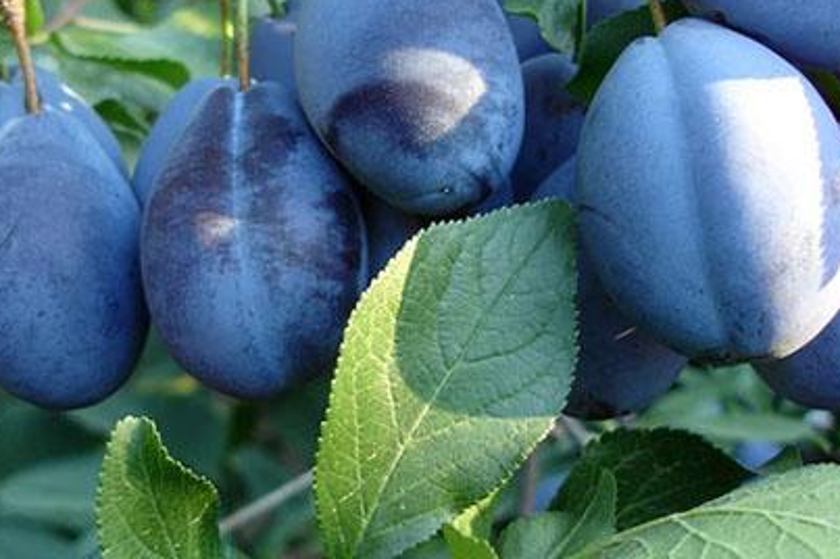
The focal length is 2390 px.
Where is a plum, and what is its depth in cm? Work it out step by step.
Pixel: (718, 195)
Opposite edges: (663, 32), (772, 357)
Apparent span = √((772 − 663)² + (357 − 32)²) = 343 px
True span ≈ 4.7 cm
Depth = focal length × true span / apparent span = 2390 × 4.7 / 343 = 32.7 cm
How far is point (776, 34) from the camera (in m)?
0.340
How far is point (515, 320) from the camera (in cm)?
33.7
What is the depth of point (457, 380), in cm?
33.7
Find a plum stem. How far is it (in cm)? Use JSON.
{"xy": [242, 11], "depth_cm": 36.7}
